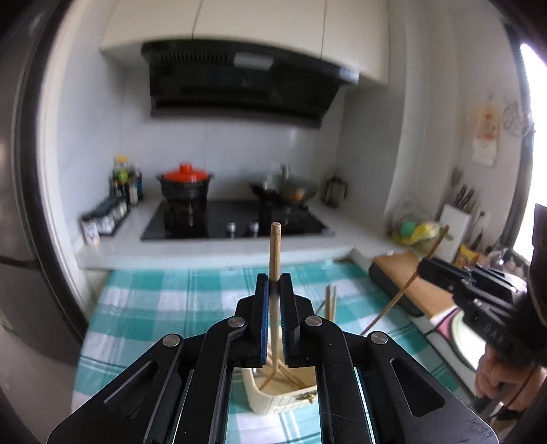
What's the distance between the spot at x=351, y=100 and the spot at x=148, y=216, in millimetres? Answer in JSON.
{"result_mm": 1232}
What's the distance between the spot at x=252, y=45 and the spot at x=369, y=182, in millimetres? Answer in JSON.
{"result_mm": 817}
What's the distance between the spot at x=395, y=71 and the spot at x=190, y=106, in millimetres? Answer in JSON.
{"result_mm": 979}
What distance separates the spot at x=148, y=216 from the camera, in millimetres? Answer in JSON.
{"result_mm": 798}
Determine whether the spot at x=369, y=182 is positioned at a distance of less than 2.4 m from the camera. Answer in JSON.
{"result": true}
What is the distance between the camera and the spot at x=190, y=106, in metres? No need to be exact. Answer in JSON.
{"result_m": 0.81}
